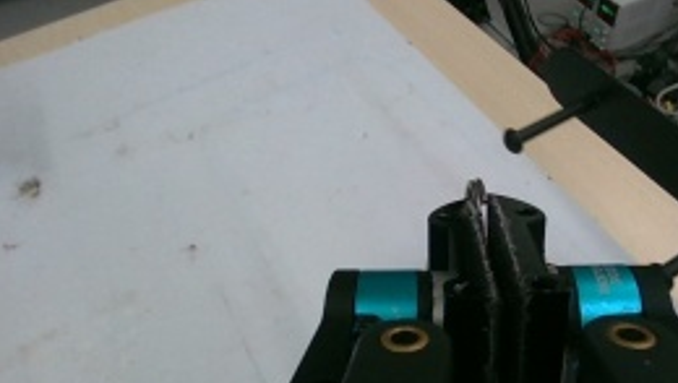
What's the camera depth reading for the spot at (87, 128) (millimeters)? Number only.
518
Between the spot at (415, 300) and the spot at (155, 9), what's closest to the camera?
spot at (415, 300)
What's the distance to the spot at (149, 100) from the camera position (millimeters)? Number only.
530
